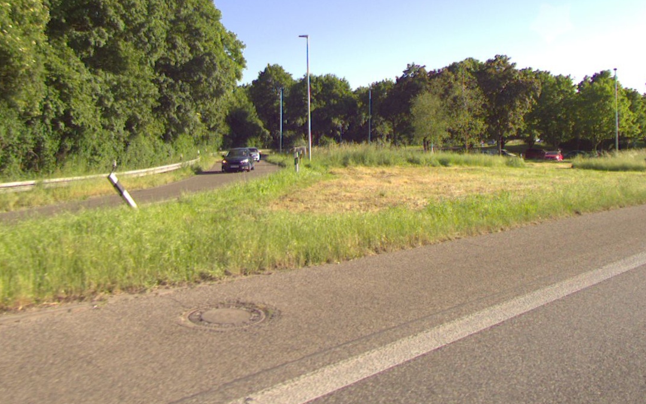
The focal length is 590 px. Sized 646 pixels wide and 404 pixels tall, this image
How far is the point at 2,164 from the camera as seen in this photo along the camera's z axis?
65.8 feet

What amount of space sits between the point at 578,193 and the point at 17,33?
54.9 ft

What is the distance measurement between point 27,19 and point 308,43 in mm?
23140

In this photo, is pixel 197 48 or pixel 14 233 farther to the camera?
pixel 197 48

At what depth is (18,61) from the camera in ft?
55.5

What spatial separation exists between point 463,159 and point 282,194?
27.1 m

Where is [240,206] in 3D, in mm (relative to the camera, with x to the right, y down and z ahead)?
(-1731, 89, 12313)

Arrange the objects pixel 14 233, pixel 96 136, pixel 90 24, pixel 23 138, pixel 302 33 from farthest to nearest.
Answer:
1. pixel 302 33
2. pixel 90 24
3. pixel 96 136
4. pixel 23 138
5. pixel 14 233

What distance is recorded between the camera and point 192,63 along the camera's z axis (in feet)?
132

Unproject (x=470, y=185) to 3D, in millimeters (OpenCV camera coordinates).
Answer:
(4814, -572, 20200)

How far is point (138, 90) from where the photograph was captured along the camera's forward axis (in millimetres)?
27061

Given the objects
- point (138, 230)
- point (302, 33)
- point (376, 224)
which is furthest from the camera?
point (302, 33)

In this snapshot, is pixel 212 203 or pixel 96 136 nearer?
pixel 212 203

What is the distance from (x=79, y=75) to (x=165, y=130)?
60.5 feet

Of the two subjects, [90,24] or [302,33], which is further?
[302,33]

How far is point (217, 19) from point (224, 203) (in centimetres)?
3537

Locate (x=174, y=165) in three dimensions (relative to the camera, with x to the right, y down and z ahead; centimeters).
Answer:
(-843, -197, 3292)

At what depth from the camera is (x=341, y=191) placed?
53.9ft

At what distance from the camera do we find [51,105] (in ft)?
69.6

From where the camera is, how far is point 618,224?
11.8m

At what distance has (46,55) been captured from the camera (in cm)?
2163

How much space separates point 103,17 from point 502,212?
66.6ft

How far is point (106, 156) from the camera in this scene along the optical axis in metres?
27.6
